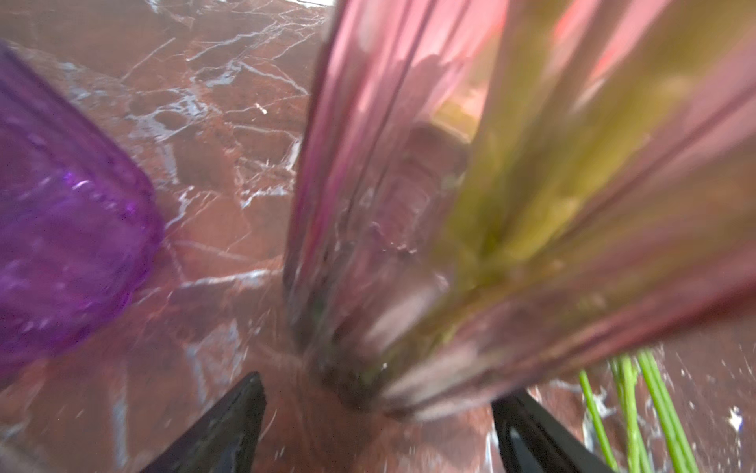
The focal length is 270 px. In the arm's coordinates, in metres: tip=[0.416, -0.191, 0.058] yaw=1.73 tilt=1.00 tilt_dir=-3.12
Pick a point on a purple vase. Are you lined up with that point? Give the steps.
Purple vase: pixel (80, 217)
Going straight down, the gripper lands at: (355, 392)
Error right in the picture ~ -0.112 m
Error up in the picture ~ 0.052 m
Picture right, in the arm's axes = (cos(yaw), sin(yaw)) = (cos(1.73), sin(1.73)) = (-0.159, 0.987)
Picture up, in the arm's axes = (-sin(yaw), cos(yaw)) = (-0.987, -0.159)
Move = error right * picture right + error up * picture up = -0.112 * (-0.159, 0.987) + 0.052 * (-0.987, -0.159) = (-0.034, -0.119) m
New position = tip + move = (0.416, -0.191) + (-0.034, -0.119) = (0.382, -0.310) m
Length of the move = sqrt((-0.034)**2 + (-0.119)**2) = 0.124 m
Lined up (within 0.02 m)? 0.124 >= 0.02, so no
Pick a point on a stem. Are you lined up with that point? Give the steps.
Stem: pixel (607, 452)
Going straight down, the gripper lands at: (355, 392)
Error right in the picture ~ 0.138 m
Error up in the picture ~ -0.027 m
Picture right, in the arm's axes = (cos(yaw), sin(yaw)) = (cos(1.73), sin(1.73)) = (-0.159, 0.987)
Picture up, in the arm's axes = (-sin(yaw), cos(yaw)) = (-0.987, -0.159)
Move = error right * picture right + error up * picture up = 0.138 * (-0.159, 0.987) + (-0.027) * (-0.987, -0.159) = (0.005, 0.140) m
New position = tip + move = (0.416, -0.191) + (0.005, 0.140) = (0.421, -0.051) m
Length of the move = sqrt(0.005**2 + 0.140**2) = 0.140 m
Lined up (within 0.02 m)? 0.140 >= 0.02, so no
